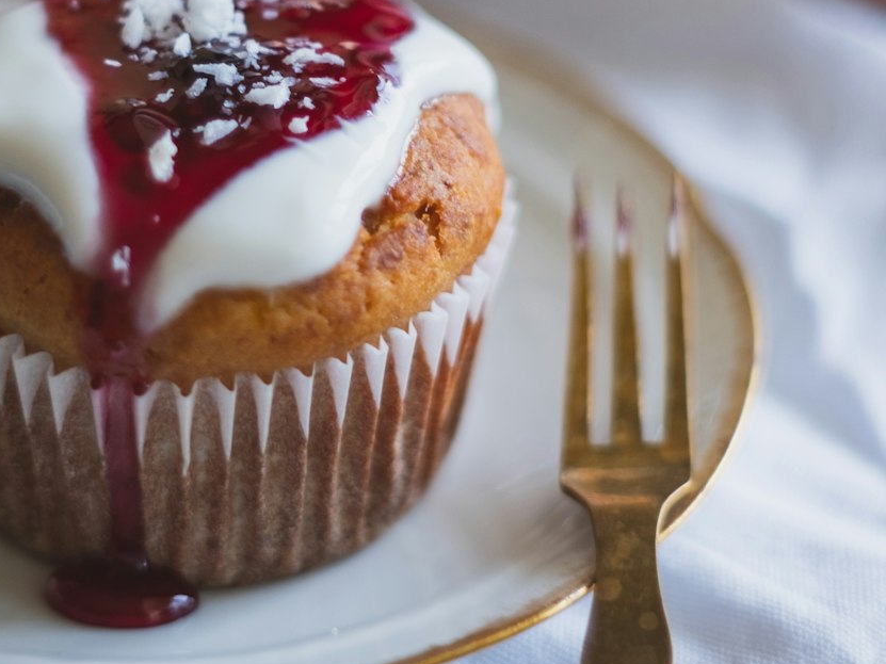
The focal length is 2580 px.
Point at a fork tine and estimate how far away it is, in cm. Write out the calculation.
Location: (677, 329)
Edge pixels: (674, 451), (677, 176)
Apparent size = sqrt((677 - 674)^2 + (451 - 176)^2) = 275 px
True size ≈ 3.2 cm
Depth = focal length * true size / apparent size = 2580 * 3.2 / 275 = 30.0 cm
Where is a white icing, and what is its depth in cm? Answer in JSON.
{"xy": [236, 225], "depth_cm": 27.5}
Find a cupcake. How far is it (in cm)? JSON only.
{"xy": [200, 260], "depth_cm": 27.4}
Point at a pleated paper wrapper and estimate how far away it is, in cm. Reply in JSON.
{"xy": [207, 436], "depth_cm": 28.5}
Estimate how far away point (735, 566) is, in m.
0.305
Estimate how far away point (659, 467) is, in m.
0.293
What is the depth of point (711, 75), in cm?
39.3
